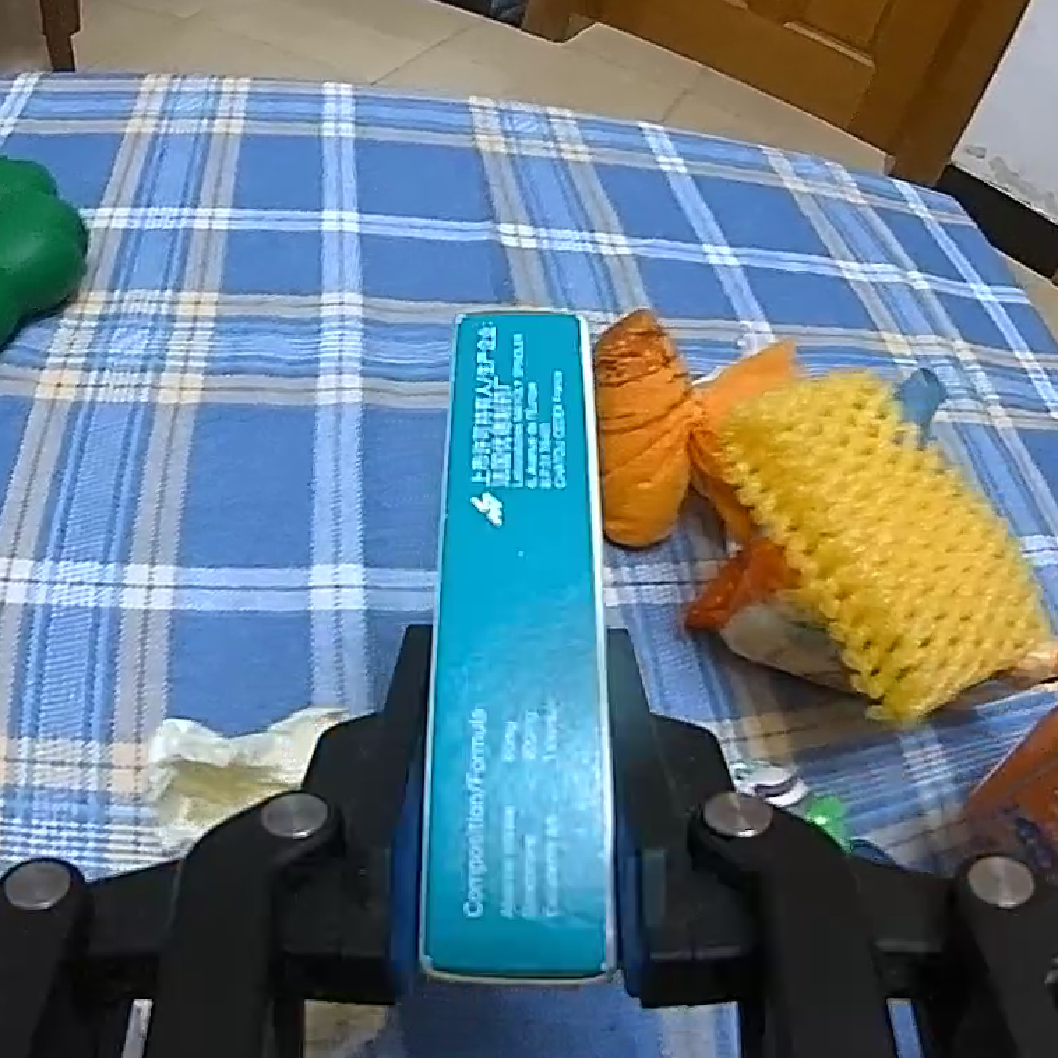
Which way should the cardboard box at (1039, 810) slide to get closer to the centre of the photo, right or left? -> Left.
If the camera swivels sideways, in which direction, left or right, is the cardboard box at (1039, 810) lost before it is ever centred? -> Left.
